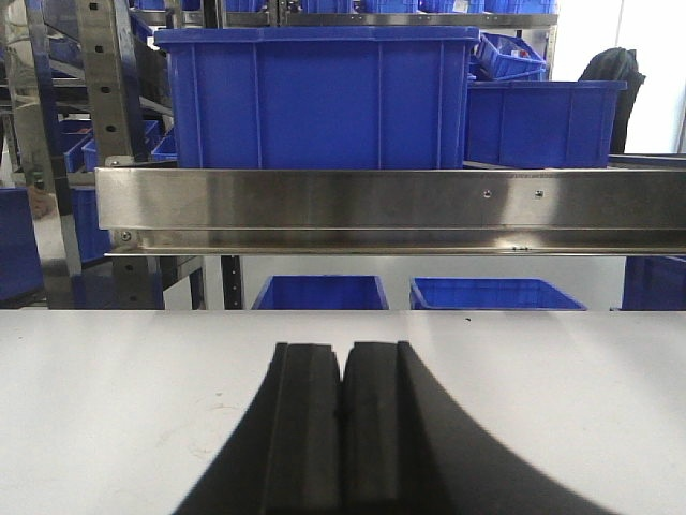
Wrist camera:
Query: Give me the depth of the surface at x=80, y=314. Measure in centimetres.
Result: 63.7
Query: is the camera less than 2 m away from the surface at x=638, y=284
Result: Yes
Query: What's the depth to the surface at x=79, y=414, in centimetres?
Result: 45.9
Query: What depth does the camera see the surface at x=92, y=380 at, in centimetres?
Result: 50.8
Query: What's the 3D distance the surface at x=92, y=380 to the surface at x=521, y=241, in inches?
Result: 18.8
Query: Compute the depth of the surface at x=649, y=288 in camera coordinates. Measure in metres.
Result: 1.126
